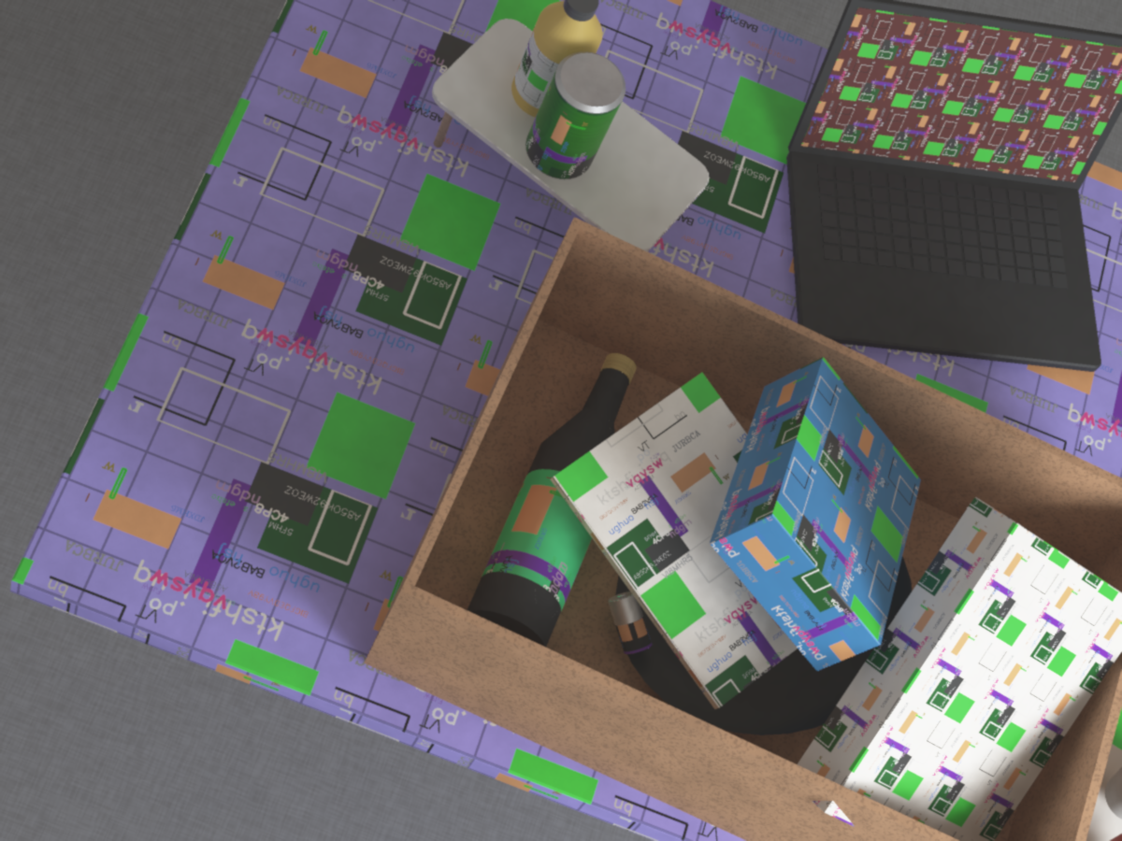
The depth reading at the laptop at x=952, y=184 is 8 ft.
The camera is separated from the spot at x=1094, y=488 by 7 ft.
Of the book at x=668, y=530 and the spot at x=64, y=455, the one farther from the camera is the spot at x=64, y=455.
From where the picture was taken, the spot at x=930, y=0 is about 12 ft away.
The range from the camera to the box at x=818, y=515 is 6 ft.
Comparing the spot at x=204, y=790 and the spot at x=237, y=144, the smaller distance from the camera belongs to the spot at x=237, y=144.
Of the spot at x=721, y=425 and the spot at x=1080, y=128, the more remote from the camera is the spot at x=1080, y=128.
